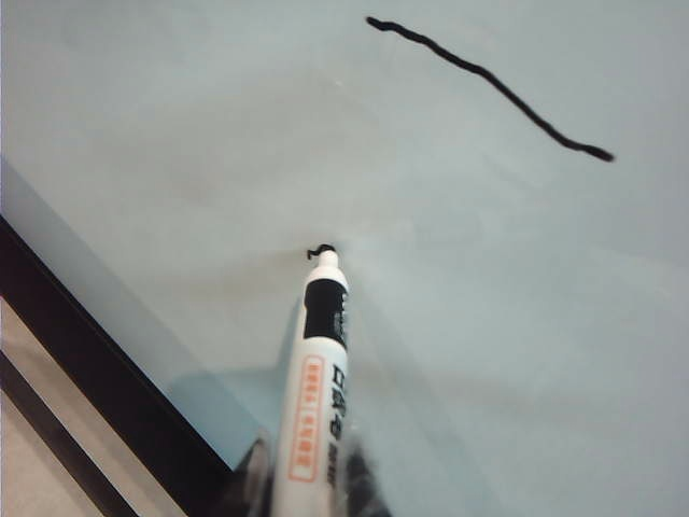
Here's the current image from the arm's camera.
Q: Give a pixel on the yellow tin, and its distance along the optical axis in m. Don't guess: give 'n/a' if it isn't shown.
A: n/a
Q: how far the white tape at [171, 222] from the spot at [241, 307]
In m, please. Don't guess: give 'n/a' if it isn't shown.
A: n/a
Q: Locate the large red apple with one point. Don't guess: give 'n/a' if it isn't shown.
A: n/a
